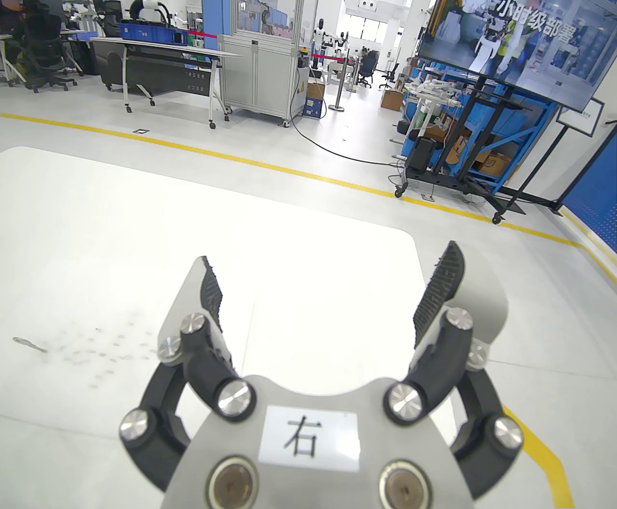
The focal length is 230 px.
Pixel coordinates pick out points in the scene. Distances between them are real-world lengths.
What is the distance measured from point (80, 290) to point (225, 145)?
7.994ft

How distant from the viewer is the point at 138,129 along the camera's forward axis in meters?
2.344

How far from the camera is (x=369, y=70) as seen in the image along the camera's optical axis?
5906 mm

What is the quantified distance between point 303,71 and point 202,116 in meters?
1.517

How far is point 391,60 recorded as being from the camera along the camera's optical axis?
5590 millimetres

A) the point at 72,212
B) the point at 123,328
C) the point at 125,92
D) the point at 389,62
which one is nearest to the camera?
the point at 123,328

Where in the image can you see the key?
(28,343)

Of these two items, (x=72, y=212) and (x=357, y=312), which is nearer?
(x=357, y=312)

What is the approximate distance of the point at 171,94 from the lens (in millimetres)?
3375

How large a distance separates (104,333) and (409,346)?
1.259ft

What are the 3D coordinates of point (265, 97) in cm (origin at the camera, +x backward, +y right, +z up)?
(-302.7, -61.4, 199.2)

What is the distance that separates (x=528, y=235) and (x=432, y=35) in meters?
1.745

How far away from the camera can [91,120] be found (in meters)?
2.362

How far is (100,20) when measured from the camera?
2942 mm

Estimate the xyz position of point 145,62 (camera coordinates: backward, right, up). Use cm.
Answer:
(-257.1, -202.4, 222.6)

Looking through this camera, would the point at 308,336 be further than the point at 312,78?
No

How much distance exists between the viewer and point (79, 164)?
0.468 meters

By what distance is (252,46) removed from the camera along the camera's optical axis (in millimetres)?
2673
